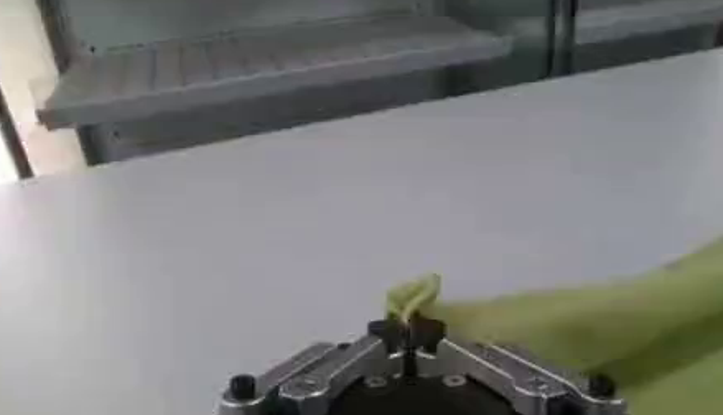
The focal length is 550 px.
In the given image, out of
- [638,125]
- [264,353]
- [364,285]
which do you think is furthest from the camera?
[638,125]

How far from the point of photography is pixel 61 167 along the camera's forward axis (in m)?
1.36

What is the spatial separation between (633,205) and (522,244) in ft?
0.32

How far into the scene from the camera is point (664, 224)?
13.98 inches

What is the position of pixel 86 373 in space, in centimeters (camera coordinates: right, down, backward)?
(-14.0, 8.4, -28.0)

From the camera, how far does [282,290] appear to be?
12.88 inches

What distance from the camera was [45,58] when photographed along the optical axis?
1181 millimetres

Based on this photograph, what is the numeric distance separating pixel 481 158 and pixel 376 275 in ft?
0.60

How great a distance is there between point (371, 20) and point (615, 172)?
101.3 centimetres

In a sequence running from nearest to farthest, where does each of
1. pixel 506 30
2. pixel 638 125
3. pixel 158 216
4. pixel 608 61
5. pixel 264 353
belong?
pixel 264 353
pixel 158 216
pixel 638 125
pixel 506 30
pixel 608 61

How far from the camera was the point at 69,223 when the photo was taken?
41.9 centimetres

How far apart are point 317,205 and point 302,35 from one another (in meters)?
0.91

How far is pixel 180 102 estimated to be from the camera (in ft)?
3.14

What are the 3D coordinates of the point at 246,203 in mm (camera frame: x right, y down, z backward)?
(-90, -3, -426)

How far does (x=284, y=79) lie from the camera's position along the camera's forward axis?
3.291 ft

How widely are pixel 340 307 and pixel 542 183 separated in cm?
20.2

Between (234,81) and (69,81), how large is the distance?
1.108ft

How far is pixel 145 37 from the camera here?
1.23 metres

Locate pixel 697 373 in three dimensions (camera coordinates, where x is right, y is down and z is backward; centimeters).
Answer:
(15.1, 7.5, -24.2)

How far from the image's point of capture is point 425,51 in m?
1.08

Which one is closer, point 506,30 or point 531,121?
point 531,121

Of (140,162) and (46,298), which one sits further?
(140,162)

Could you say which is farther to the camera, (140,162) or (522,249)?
(140,162)
